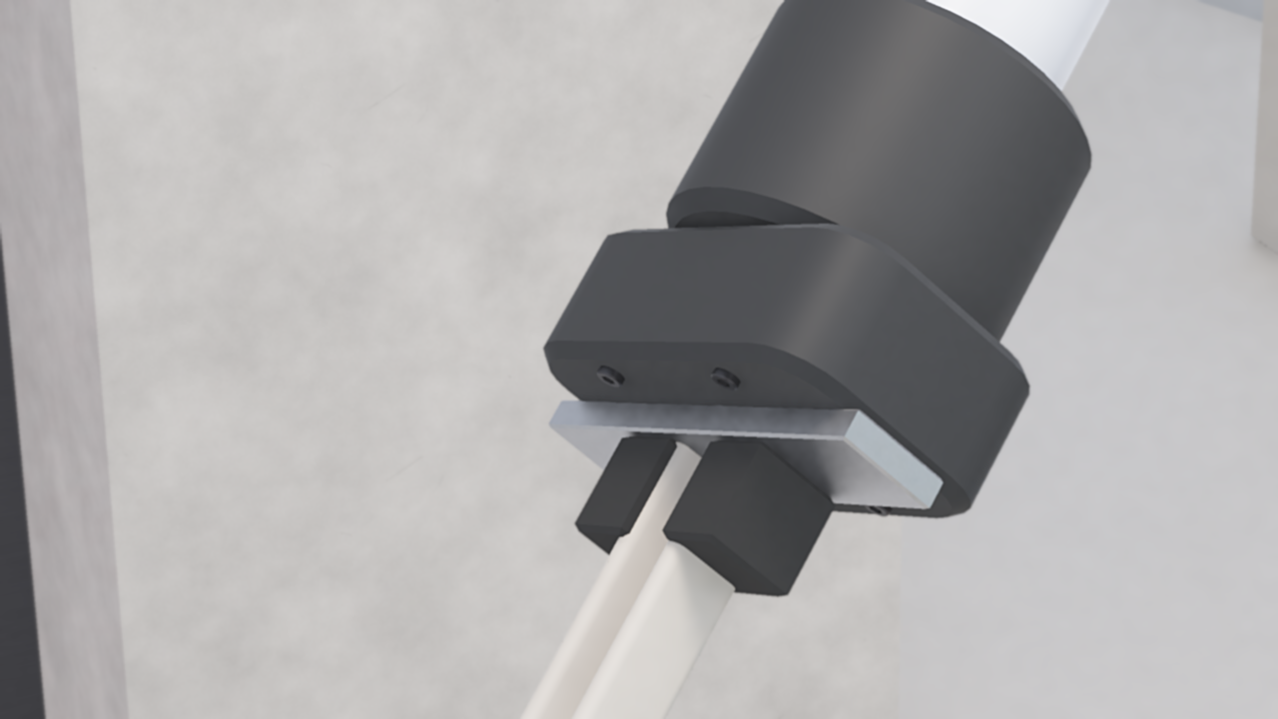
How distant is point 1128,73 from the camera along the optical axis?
405.7 cm

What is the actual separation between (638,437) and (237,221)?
1.34 metres

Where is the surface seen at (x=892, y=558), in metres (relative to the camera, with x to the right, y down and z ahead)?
(0.144, 0.113, 2.286)

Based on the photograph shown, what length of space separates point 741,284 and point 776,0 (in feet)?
4.74

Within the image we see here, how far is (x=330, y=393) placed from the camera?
2093 millimetres

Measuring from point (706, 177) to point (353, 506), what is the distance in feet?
4.74

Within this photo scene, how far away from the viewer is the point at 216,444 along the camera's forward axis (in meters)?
2.08

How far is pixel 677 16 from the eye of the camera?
208.8cm

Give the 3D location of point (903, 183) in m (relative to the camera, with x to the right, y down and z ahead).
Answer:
(0.045, -0.030, 0.681)

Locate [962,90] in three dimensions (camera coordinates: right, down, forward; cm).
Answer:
(5.6, -4.6, 68.8)

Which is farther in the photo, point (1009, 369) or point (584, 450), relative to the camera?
point (584, 450)

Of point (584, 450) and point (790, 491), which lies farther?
point (584, 450)

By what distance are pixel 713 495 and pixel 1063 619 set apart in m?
2.40

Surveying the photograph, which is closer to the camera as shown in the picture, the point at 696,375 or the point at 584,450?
the point at 696,375

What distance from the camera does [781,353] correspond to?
0.66 metres

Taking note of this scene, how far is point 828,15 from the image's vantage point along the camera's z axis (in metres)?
0.70

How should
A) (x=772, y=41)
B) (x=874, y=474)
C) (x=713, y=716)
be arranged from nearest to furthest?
(x=874, y=474)
(x=772, y=41)
(x=713, y=716)

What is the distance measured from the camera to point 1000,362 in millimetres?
677

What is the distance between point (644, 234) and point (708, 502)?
0.06 meters

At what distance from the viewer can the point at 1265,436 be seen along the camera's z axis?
10.905 feet

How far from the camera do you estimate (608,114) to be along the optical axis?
2.09 m

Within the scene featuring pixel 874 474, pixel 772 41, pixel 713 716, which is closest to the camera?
pixel 874 474
